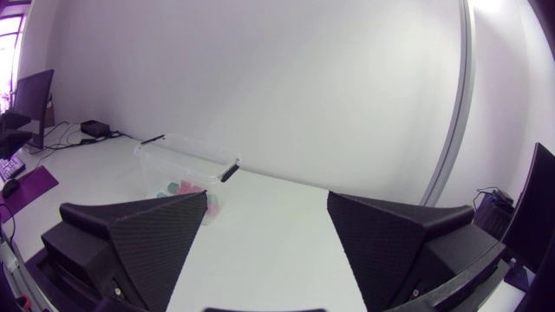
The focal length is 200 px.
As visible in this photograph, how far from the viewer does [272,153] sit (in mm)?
845

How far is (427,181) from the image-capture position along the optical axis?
0.754m

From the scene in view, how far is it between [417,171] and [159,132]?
130.9 cm

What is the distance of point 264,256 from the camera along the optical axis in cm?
43.7

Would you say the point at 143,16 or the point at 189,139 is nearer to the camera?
the point at 189,139

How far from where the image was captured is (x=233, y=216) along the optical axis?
0.567 m

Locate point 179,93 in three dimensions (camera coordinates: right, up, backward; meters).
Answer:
(-0.417, 0.246, -0.828)

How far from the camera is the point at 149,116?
89.3 centimetres

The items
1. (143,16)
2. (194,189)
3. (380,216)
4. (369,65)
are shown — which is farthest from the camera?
(143,16)

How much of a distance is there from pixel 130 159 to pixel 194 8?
74.7 cm

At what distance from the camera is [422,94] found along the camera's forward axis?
653 mm

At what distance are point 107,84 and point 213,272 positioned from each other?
1.236 m

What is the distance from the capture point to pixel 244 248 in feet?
1.485

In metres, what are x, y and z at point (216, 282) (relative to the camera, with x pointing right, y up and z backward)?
(-0.113, -0.292, -0.335)

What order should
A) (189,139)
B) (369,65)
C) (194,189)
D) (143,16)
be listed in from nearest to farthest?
(194,189) < (189,139) < (369,65) < (143,16)

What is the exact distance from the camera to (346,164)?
80.6 centimetres

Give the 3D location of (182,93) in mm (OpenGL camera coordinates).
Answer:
(-401, 244, -826)

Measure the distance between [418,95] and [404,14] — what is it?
1.223 ft

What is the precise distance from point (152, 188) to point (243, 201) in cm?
30.5

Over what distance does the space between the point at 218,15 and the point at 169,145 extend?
0.579 meters

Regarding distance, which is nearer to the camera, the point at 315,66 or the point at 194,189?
the point at 194,189

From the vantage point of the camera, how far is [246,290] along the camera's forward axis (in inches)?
13.10

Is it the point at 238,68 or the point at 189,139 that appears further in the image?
the point at 238,68
